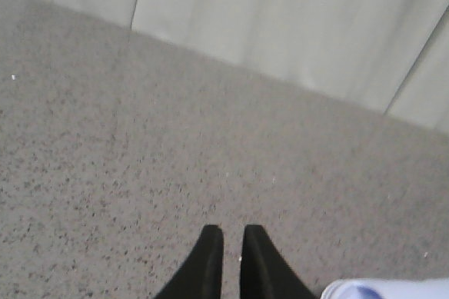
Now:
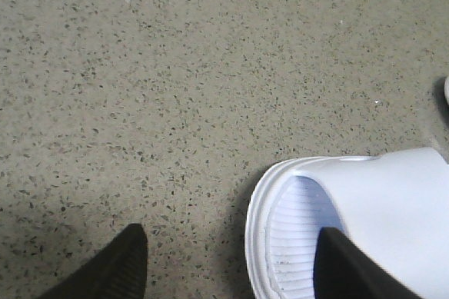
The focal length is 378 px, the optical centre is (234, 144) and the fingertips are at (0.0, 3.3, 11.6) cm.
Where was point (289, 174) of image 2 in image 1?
[348, 285]
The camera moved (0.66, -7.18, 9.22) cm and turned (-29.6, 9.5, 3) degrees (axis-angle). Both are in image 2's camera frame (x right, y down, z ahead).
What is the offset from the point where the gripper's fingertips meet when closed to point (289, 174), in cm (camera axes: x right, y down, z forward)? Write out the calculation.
Same point in image 1: (348, 285)
Lens distortion: small
Corrected for the turn = (348, 285) rotated by (29.6, -9.5, -3) degrees = (279, 78)
Disparity in y = 78 − 174 = -96 px
Pixels from centre = 78 − 144 = -66 px
Depth = (focal length × move down − pixels from centre × move ahead) / disparity = (378 × (-7.18) − (-66) × 9.22) / (-96) = (-2714.04 − (-608.52)) / (-96) = -2105.52 / (-96) = 21.9 cm
Right of the camera = (x − centre x) × depth / focal length = (289 − 234) × 21.9 / 378 = 3.2 cm
Down from the camera = (y − centre y) × depth / focal length = (174 − 144) × 21.9 / 378 = 1.7 cm
Offset = (right, down, depth) − fingertips = (3.2, 1.7, 21.9) − (0.0, 3.3, 11.6) = (3.2, -1.6, 10.3) cm
If I closed now, would that point be between the fingertips? no
